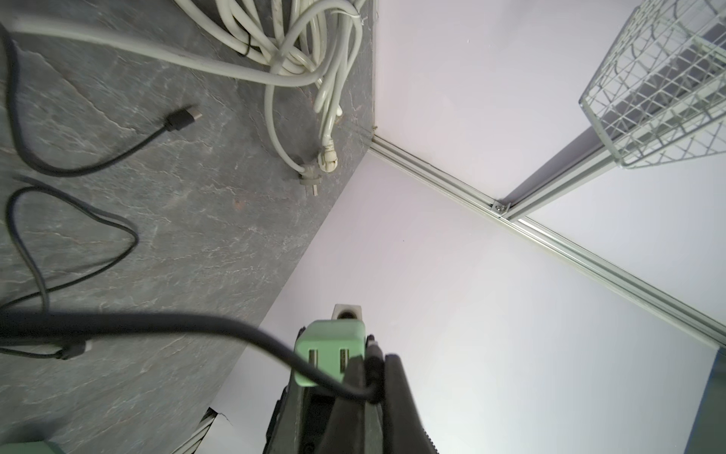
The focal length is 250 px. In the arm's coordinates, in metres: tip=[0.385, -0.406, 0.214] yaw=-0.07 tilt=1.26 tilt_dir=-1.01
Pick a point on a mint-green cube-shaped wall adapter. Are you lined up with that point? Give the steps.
Mint-green cube-shaped wall adapter: pixel (330, 349)
Spot straight below the gripper: (3, 139)
Gap right in the picture ≈ -0.011 m, after correcting for the viewing angle (in raw pixels, the point is right of the landing spot)
Gap up in the picture ≈ -0.036 m
Picture right, in the arm's axes = (cos(yaw), sin(yaw)) = (cos(-0.07), sin(-0.07)) = (0.998, -0.070)
Picture up, in the arm's axes = (-sin(yaw), cos(yaw)) = (0.070, 0.998)
Move = gap right × picture right + gap up × picture up = -0.011 × (0.998, -0.070) + (-0.036) × (0.070, 0.998) = (-0.013, -0.035) m
Target = tip + move = (0.385, -0.406) + (-0.013, -0.035) = (0.372, -0.441) m
Length of the move = √((-0.013)² + (-0.035)²) = 0.037 m
Lined up (within 0.02 m)? 0.037 ≥ 0.02, so no
